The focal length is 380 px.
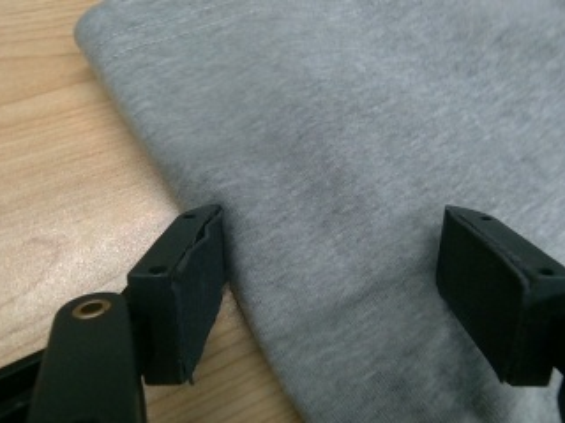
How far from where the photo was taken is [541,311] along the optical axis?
0.211 feet

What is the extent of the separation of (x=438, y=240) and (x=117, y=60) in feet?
0.32

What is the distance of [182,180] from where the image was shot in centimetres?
9.6

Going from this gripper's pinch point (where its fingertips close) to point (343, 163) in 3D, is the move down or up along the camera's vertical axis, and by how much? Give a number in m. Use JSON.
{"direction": "up", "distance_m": 0.021}

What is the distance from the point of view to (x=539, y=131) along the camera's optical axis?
0.397 feet

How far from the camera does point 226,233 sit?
3.64 inches

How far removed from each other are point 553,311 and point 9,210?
131 millimetres

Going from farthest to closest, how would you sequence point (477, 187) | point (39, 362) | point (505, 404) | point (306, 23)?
point (306, 23)
point (477, 187)
point (505, 404)
point (39, 362)

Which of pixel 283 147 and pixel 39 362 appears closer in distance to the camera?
pixel 39 362

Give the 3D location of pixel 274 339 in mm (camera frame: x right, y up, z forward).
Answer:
(-2, -29, 86)

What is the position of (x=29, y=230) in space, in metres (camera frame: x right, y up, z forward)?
(-0.069, -0.005, 0.106)

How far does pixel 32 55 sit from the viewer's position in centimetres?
12.7

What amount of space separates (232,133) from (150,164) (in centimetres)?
2.9

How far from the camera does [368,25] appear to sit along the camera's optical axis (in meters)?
0.14

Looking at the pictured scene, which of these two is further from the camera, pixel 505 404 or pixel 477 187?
pixel 477 187

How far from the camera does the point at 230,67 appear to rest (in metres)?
0.11

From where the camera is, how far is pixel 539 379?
0.07 metres

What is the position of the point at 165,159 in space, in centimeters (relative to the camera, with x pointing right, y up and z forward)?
(-2.9, 1.3, 9.7)

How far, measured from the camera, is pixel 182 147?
97 mm

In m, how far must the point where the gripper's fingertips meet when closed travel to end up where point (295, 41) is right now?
0.06

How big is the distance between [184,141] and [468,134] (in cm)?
8.5

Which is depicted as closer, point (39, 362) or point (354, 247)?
point (39, 362)

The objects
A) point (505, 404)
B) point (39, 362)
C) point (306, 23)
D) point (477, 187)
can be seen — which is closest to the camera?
point (39, 362)

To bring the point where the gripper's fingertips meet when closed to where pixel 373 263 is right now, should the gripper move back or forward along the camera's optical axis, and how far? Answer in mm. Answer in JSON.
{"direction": "back", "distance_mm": 20}

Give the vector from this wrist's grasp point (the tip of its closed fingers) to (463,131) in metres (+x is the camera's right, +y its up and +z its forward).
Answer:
(0.043, 0.033, 0.004)

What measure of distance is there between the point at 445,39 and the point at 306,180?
8.7 cm

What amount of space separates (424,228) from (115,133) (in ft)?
0.31
